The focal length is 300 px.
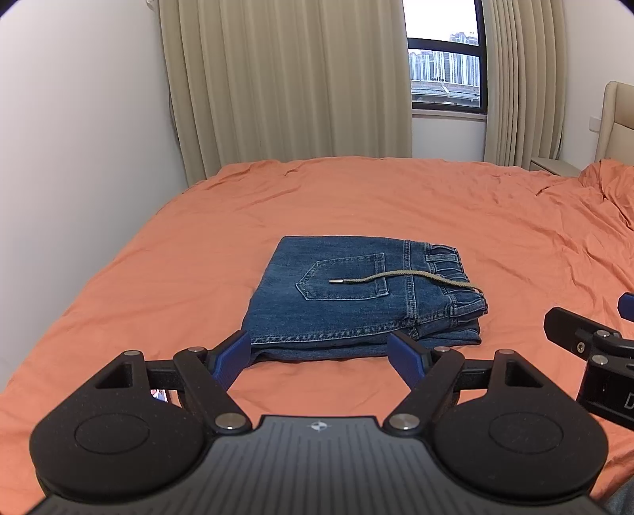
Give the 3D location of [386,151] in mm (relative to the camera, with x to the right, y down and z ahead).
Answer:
(369, -583, 1417)

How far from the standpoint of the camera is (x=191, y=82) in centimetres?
119.6

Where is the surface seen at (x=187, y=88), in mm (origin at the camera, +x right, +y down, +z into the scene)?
(-656, -916, 1254)

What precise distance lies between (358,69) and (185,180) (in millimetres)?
1068

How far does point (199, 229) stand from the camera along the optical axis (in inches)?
24.93

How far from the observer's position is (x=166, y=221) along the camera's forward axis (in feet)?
2.27

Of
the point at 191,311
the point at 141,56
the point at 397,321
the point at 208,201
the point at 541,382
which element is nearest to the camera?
the point at 541,382

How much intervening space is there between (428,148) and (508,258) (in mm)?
1307

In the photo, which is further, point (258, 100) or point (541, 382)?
point (258, 100)

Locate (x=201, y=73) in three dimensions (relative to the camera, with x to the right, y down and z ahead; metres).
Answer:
(-0.559, -0.956, 1.192)

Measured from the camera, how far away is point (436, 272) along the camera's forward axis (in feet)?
1.30

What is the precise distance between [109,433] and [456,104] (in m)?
1.91

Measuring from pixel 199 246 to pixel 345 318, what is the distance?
36.1 cm

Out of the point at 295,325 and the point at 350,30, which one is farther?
the point at 350,30

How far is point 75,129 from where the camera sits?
74.5cm

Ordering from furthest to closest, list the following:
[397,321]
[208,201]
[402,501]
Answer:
[208,201]
[397,321]
[402,501]

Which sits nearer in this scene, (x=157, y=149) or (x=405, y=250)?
(x=405, y=250)

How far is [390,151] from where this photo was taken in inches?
55.98

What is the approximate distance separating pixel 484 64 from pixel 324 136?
3.589 feet

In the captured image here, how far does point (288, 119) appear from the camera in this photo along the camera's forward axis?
52.18 inches

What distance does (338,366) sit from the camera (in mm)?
329

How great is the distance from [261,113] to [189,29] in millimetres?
638

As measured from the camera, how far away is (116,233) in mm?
1028
